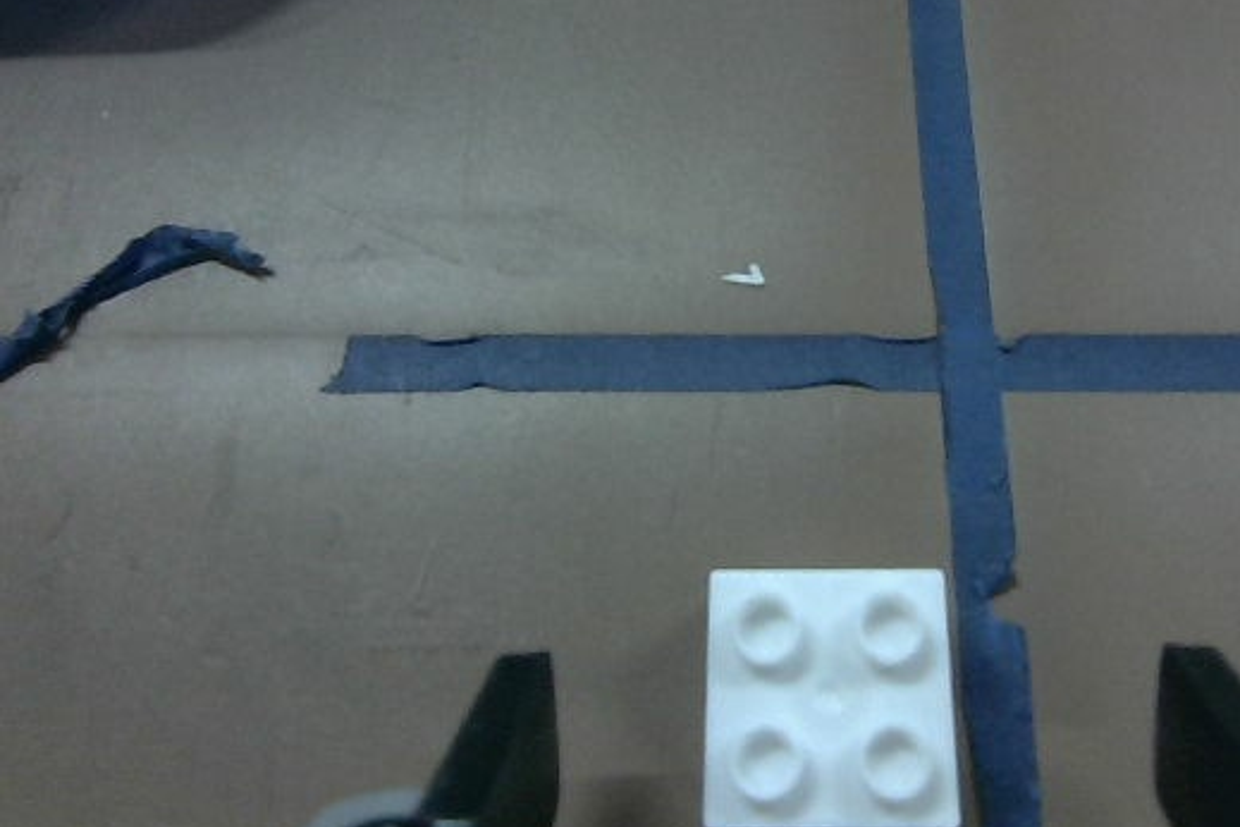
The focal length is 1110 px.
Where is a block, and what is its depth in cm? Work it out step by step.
Location: (830, 715)
Edge pixels: (708, 701), (952, 701)
Size in the image = 952 - 708 = 244 px
True size ~ 3.2 cm
Distance from the camera = focal length * true size / size in the image = 1110 * 3.2 / 244 = 14.6 cm
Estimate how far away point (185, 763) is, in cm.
16.2
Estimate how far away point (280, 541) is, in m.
0.176
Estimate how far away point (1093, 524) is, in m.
0.175
